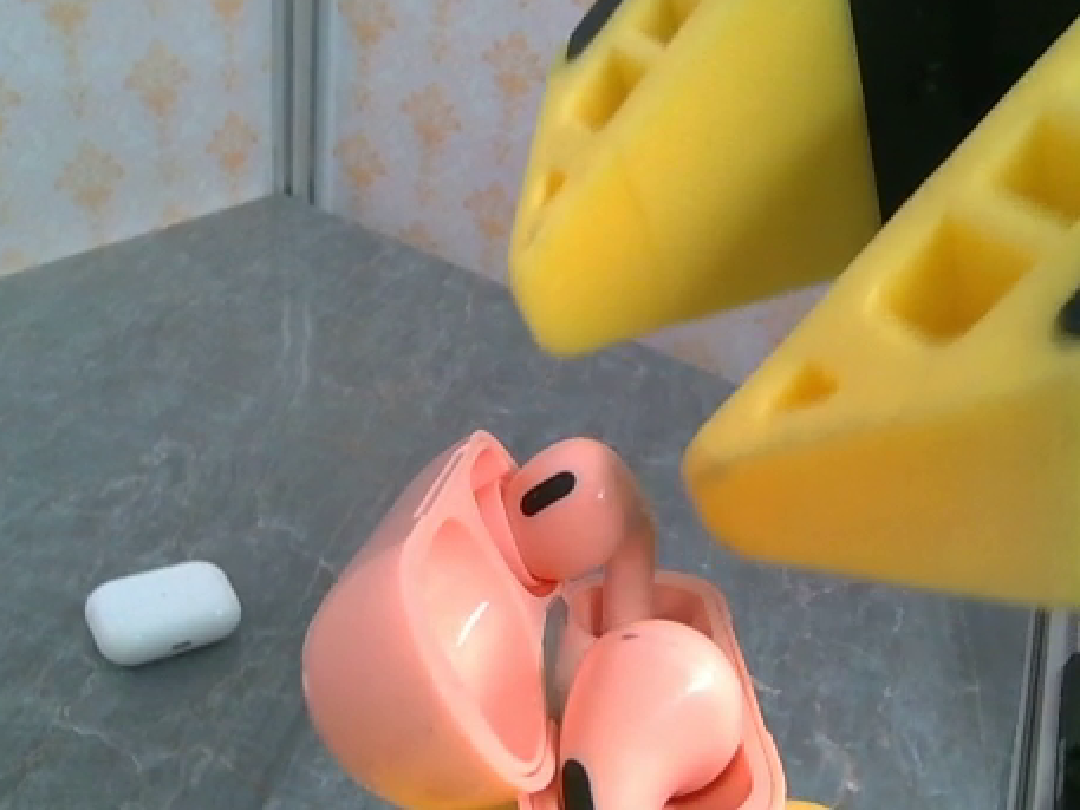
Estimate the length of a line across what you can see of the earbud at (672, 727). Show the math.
Actual size ≈ 1.4 cm
Endpoints: (561, 727), (740, 727)
Size in pixels = 740 − 561 = 179 px
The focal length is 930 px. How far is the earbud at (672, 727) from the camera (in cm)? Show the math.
Depth = focal length × actual size / size in pixels = 930 × 1.4 / 179 = 7.3 cm
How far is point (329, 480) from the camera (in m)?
0.531
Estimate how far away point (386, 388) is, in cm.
61.8
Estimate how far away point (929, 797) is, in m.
0.451
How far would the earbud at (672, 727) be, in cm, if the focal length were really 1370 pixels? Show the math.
Depth = focal length × actual size / size in pixels = 1370 × 1.4 / 179 = 10.7 cm
